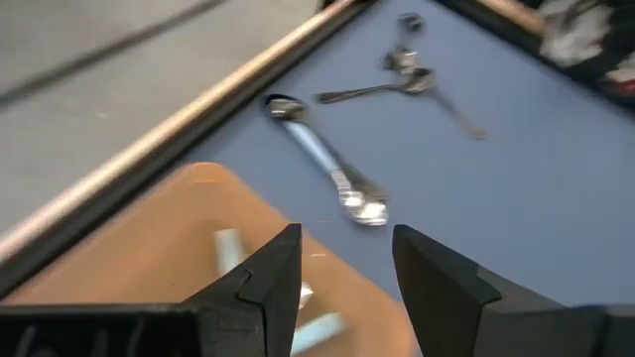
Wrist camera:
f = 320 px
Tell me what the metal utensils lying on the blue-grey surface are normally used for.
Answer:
Eating, stirring or serving food
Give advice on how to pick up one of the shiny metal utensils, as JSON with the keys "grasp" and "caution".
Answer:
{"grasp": "close the jaws across the middle of the handle", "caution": "the smooth metal may slip, so grip firmly and lift slowly"}
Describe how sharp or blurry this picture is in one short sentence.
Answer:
The picture is soft and blurry overall, especially in the background.
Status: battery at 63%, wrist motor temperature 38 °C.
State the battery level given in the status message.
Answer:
63%
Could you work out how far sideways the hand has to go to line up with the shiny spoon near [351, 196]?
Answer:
Looks like 20 millimeters right.
